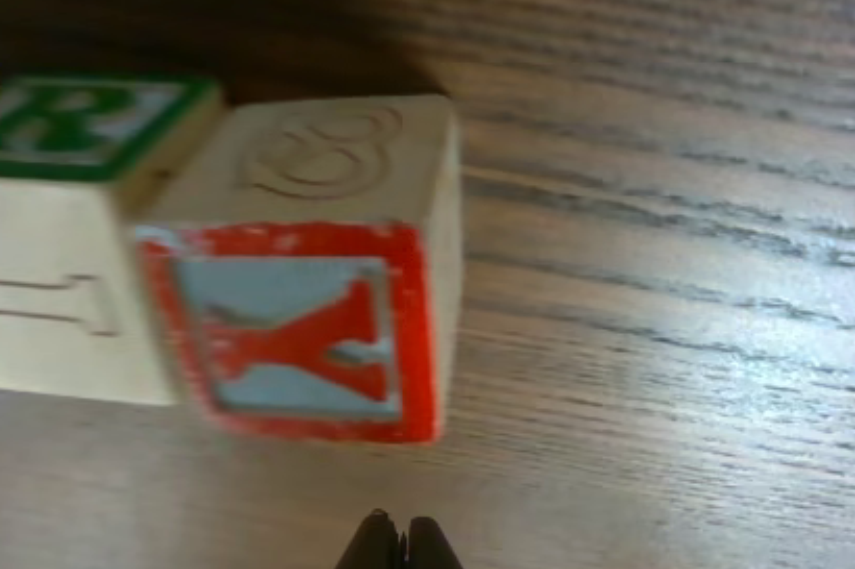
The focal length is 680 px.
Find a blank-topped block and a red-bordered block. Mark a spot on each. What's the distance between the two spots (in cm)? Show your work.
Blank-topped block: pixel (303, 230), depth ~ 6.1 cm
Red-bordered block: pixel (292, 303), depth ~ 6.6 cm
Offset in the image plane ~ 0.7 cm
Depth offset = 6.6 - 6.1 = 0.5 cm
Straight-line distance = sqrt(offset in the image plane**2 + depth offset**2) = sqrt(0.7**2 + 0.5**2) = 0.9 cm
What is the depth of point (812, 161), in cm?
8.2
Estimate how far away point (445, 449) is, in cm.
12.5
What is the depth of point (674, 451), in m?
0.12
